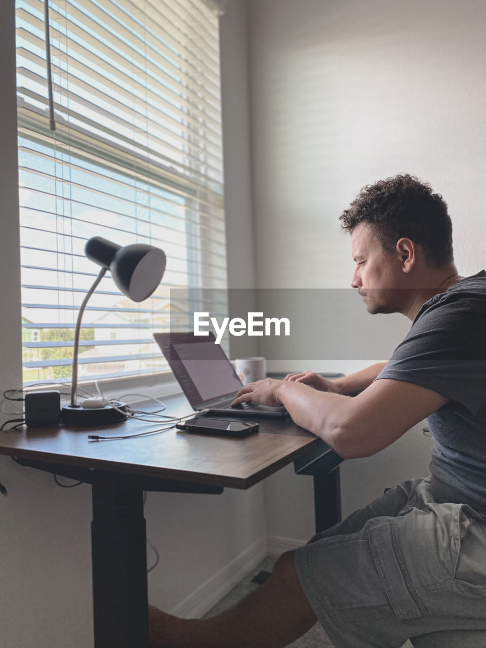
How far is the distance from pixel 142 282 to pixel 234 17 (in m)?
1.80

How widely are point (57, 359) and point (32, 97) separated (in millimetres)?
741

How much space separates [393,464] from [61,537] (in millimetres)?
1315

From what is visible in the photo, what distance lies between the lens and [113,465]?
35.0 inches

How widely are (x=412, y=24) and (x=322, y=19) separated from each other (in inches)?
17.1

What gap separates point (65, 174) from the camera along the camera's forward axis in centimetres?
146

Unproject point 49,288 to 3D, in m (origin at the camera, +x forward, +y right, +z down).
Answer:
(1.40, -0.56, -0.10)

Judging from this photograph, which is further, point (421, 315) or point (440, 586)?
point (421, 315)

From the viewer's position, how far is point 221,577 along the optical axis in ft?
6.54

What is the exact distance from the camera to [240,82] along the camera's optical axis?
2.42 meters

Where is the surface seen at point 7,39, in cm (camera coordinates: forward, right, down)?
(126, -61, -74)

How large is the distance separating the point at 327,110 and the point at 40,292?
1.56 metres

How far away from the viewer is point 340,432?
0.95m

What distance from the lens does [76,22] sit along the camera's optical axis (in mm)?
1540

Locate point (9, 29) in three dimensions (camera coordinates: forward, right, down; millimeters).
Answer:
(1263, -608, -766)

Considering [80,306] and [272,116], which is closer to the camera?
[80,306]

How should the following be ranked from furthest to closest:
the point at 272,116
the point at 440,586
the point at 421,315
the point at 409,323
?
the point at 272,116 → the point at 409,323 → the point at 421,315 → the point at 440,586

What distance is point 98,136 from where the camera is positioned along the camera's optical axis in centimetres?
159

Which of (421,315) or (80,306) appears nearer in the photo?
(421,315)

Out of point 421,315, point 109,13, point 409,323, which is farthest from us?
point 409,323

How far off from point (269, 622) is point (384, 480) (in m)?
1.16

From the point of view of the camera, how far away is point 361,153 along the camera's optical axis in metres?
2.13

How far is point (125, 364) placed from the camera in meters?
1.71
